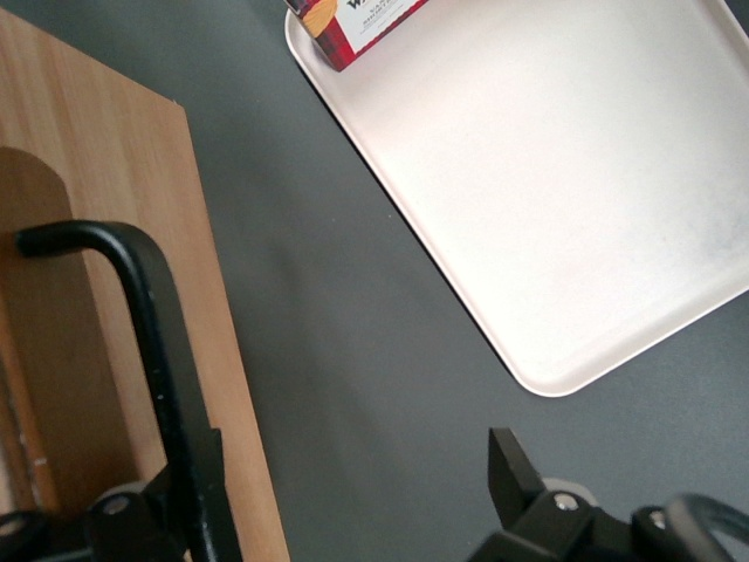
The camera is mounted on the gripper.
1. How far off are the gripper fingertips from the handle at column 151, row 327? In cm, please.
Around 8 centimetres to the handle at column 151, row 327.
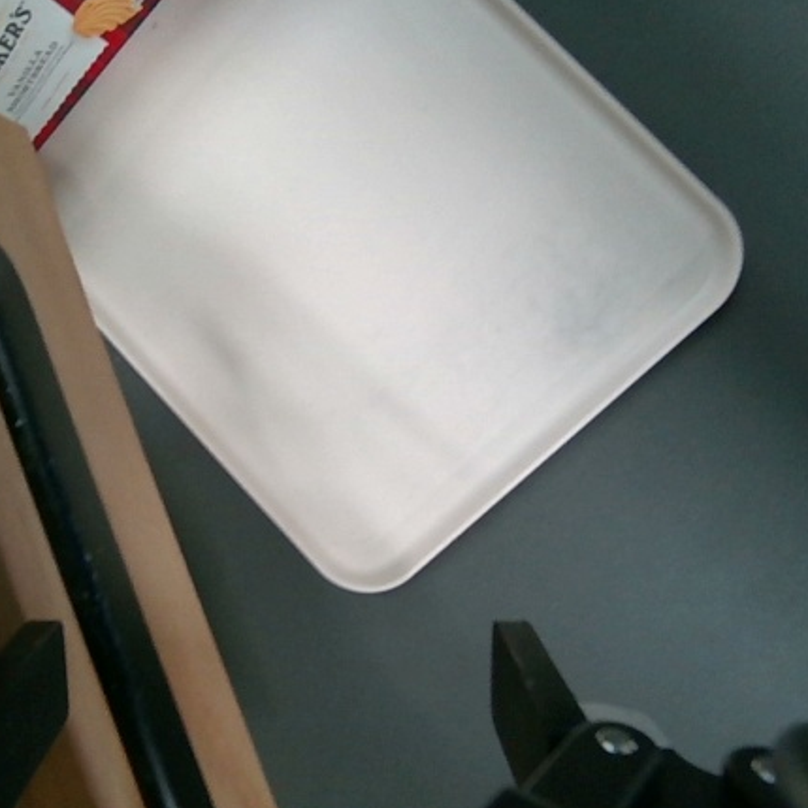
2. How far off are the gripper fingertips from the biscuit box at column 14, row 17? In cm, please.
Around 31 centimetres to the biscuit box at column 14, row 17.
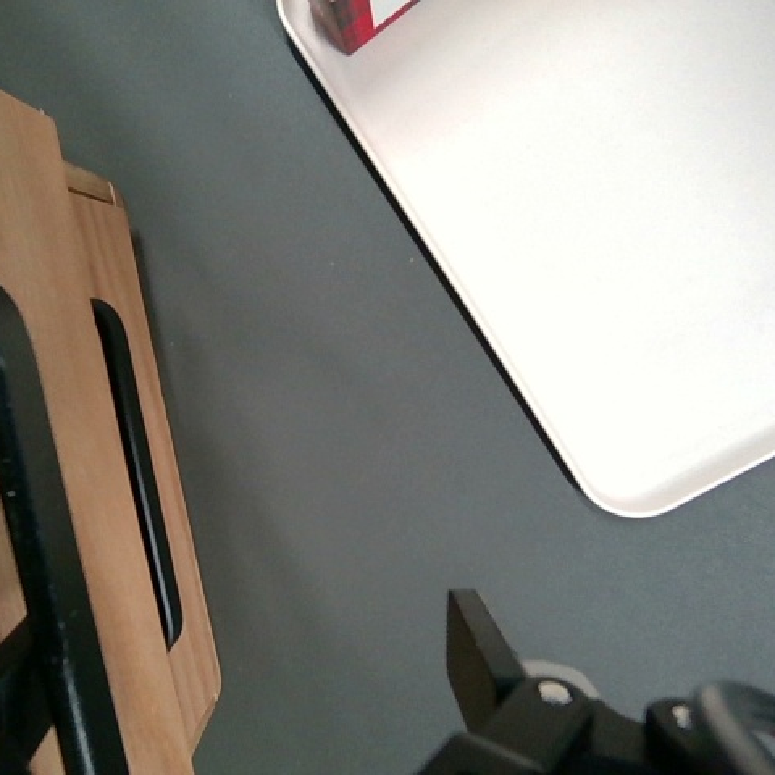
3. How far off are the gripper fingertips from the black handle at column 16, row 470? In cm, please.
Around 7 centimetres to the black handle at column 16, row 470.
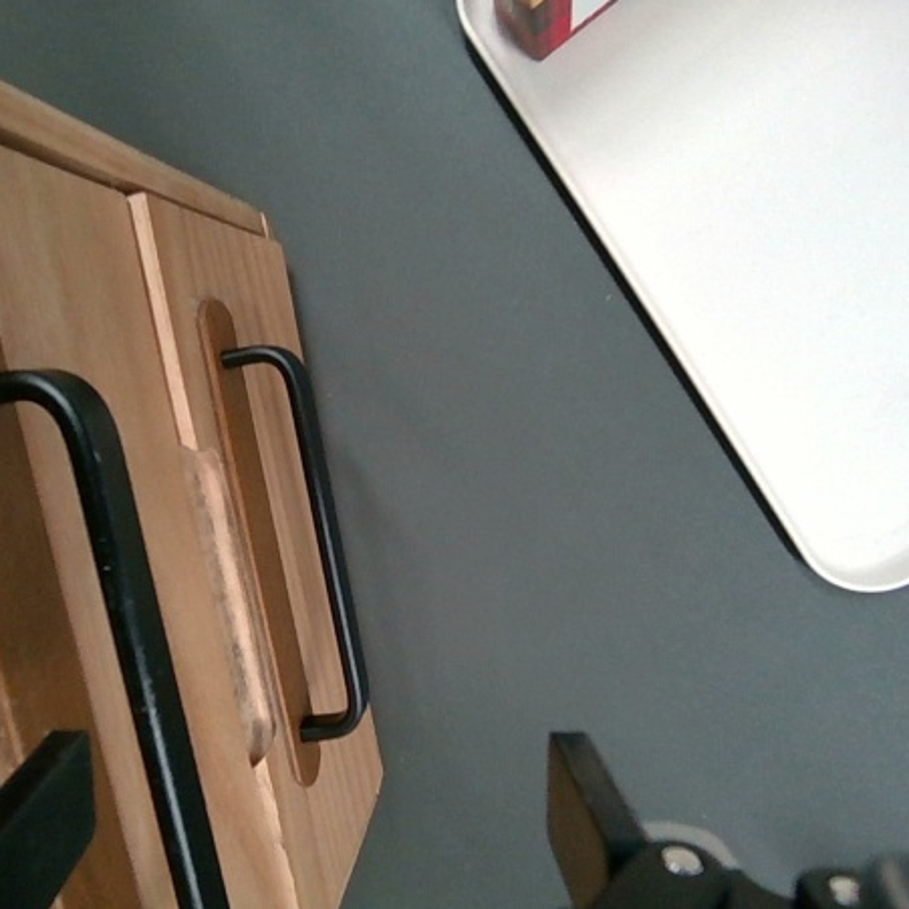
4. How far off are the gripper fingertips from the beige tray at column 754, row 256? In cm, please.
Around 34 centimetres to the beige tray at column 754, row 256.
